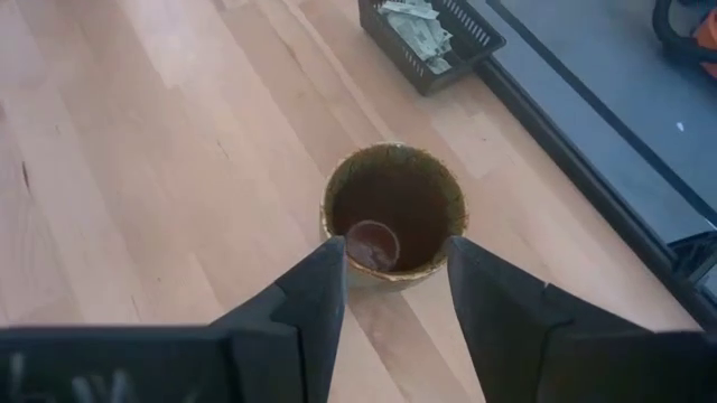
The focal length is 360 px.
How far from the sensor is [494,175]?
0.396 metres

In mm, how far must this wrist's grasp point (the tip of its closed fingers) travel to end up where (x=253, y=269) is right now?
241

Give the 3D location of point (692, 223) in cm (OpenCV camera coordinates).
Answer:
(135.7, 10.2, 145.1)

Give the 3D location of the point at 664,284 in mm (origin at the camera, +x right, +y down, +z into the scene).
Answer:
(315, 89, 367)

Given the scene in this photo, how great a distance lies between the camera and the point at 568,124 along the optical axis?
1.574 metres

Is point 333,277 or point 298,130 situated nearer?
point 333,277

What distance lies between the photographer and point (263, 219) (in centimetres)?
34.3

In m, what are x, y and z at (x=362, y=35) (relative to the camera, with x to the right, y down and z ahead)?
(0.007, -0.204, 0.454)

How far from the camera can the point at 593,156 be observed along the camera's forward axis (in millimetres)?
1518

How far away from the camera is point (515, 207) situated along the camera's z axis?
1.258ft

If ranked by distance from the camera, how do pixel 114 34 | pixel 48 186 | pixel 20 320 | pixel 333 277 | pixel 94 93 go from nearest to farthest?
pixel 333 277 → pixel 20 320 → pixel 48 186 → pixel 94 93 → pixel 114 34

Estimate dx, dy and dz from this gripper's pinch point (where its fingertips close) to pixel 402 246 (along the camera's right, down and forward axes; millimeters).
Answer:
(31, 26, 222)

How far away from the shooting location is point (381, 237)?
340 millimetres

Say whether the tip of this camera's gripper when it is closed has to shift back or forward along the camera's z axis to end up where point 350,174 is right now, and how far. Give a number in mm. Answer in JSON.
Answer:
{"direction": "forward", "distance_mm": 153}

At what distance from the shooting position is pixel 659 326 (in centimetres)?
35.0

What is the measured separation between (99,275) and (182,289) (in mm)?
70

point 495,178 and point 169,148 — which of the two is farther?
point 495,178

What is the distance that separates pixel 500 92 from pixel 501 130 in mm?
51

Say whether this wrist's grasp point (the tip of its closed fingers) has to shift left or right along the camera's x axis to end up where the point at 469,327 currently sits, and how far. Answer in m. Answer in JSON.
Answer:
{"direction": "right", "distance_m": 0.018}

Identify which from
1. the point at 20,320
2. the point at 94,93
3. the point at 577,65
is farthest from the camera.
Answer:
the point at 577,65

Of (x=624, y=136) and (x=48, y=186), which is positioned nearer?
(x=48, y=186)

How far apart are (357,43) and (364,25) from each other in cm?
2.3

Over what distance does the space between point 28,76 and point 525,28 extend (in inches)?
78.36

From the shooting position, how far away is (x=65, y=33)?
39.7 centimetres

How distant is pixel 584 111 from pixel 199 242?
1790mm

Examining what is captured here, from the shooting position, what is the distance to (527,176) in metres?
0.401

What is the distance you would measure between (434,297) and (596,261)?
0.181 m
